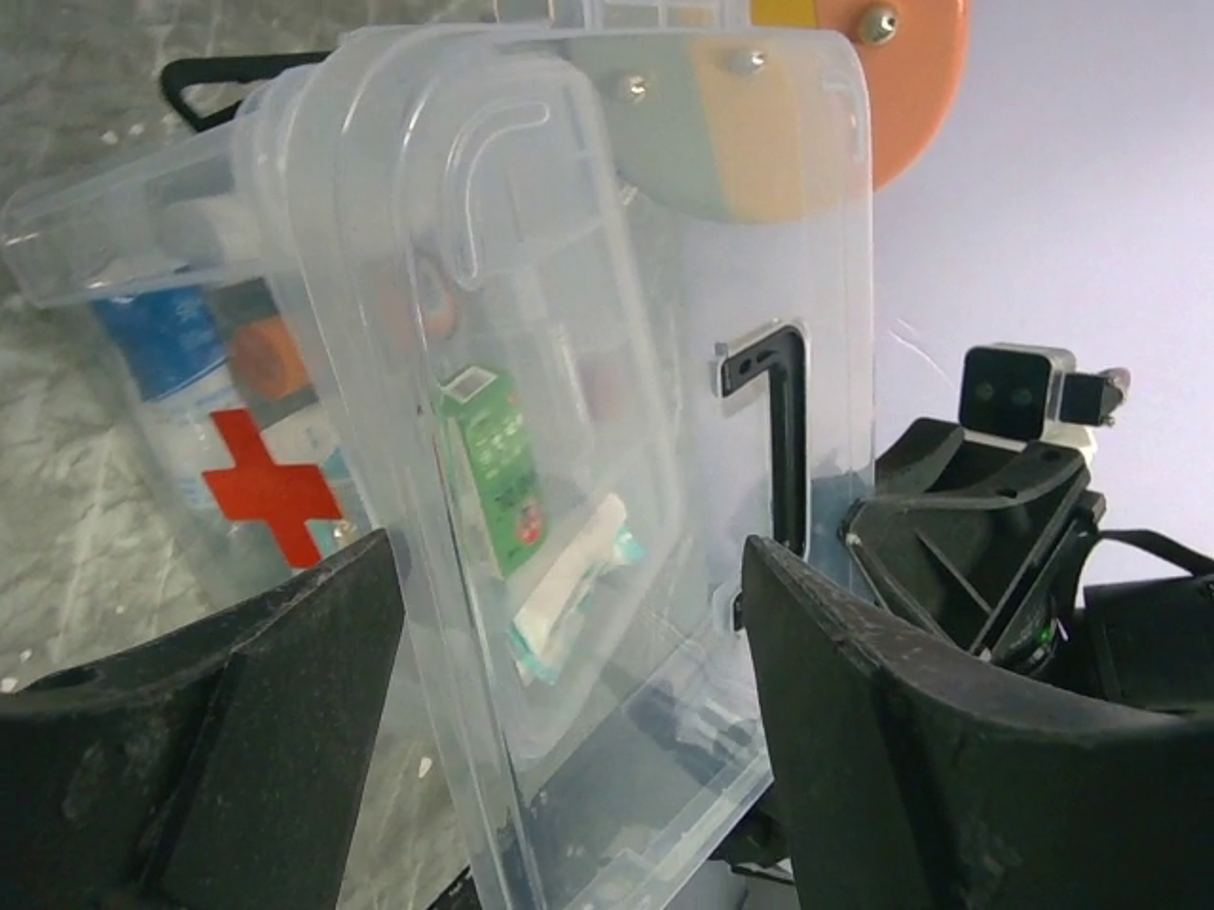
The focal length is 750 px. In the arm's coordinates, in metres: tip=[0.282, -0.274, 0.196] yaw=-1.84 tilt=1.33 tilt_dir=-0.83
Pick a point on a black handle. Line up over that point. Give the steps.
Black handle: at (778, 355)
Spot straight below the gripper: (70, 542)
Offset right in the image: about 0.055 m
Offset up in the image: about 0.050 m
Image right, in the arm's axes = (cos(yaw), sin(yaw)) = (cos(-1.84), sin(-1.84)) = (-0.266, -0.964)
Image up, in the arm's axes = (-sin(yaw), cos(yaw)) = (0.964, -0.266)
Move = offset right * image right + offset up * image up = 0.055 * (-0.266, -0.964) + 0.050 * (0.964, -0.266) = (0.034, -0.066) m
New position = tip + move = (0.282, -0.274) + (0.034, -0.066) = (0.316, -0.340) m
Length of the move = sqrt(0.034^2 + (-0.066)^2) = 0.074 m
Lined up before the move (within 0.02 m)? 0.074 >= 0.02, so no
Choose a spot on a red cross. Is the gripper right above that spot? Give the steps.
Red cross: at (285, 497)
Spot straight below the gripper: (70, 542)
Offset right in the image: about 0.024 m
Offset up in the image: about 0.015 m
Image right, in the arm's axes = (cos(yaw), sin(yaw)) = (cos(-1.84), sin(-1.84)) = (-0.266, -0.964)
Image up, in the arm's axes = (-sin(yaw), cos(yaw)) = (0.964, -0.266)
Move = offset right * image right + offset up * image up = 0.024 * (-0.266, -0.964) + 0.015 * (0.964, -0.266) = (0.008, -0.027) m
New position = tip + move = (0.282, -0.274) + (0.008, -0.027) = (0.290, -0.301) m
Length of the move = sqrt(0.008^2 + (-0.027)^2) = 0.028 m
Lined up (within 0.02 m)? 0.028 >= 0.02, so no
